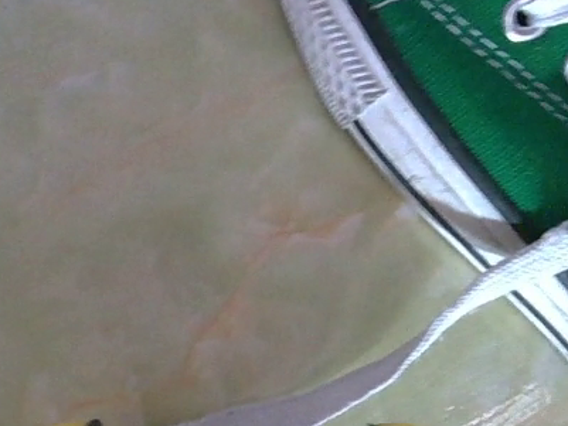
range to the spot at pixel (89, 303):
13 centimeters
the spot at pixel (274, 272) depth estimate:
14 centimeters
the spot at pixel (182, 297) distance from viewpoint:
13 centimeters
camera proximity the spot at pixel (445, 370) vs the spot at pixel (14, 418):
the spot at pixel (14, 418)
